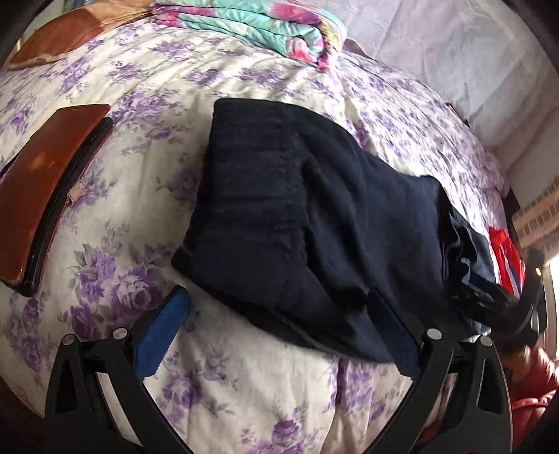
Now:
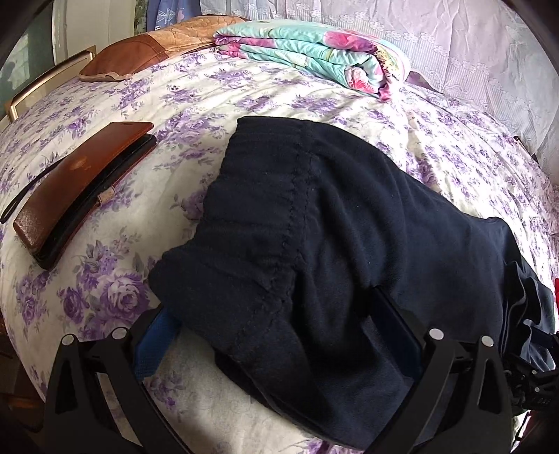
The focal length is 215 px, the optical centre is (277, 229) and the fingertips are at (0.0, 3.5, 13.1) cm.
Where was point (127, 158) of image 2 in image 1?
[88, 146]
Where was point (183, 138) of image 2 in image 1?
[143, 118]
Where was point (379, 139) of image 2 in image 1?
[324, 110]
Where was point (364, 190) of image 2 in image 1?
[333, 159]
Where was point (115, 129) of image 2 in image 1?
[67, 117]
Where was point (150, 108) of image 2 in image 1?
[96, 87]
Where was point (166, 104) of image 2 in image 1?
[113, 82]
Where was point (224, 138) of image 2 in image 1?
[185, 115]
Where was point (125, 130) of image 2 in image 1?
[79, 116]
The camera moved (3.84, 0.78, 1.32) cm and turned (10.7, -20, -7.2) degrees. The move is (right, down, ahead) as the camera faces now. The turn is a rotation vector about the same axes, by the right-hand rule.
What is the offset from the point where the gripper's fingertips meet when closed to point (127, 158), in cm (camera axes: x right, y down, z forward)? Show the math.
In image 1: (88, 146)
Lens distortion: too large to triangulate
Estimated depth ≈ 14.0 cm
Right of the camera ≈ -12.5 cm
Down from the camera ≈ -6.0 cm
From the fingertips = (right, down, depth) − fingertips = (-12.5, -6.0, 14.0) − (0.0, 3.5, 13.1) = (-12.5, -9.5, 0.9) cm
Would closing now pinch that exact spot? no
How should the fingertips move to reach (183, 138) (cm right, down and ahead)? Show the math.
In image 1: (143, 118)
Lens distortion: too large to triangulate
Estimated depth ≈ 17.0 cm
Right of the camera ≈ -8.5 cm
Down from the camera ≈ -8.3 cm
From the fingertips = (right, down, depth) − fingertips = (-8.5, -8.3, 17.0) − (0.0, 3.5, 13.1) = (-8.5, -11.8, 3.9) cm
Would closing now pinch that exact spot? no
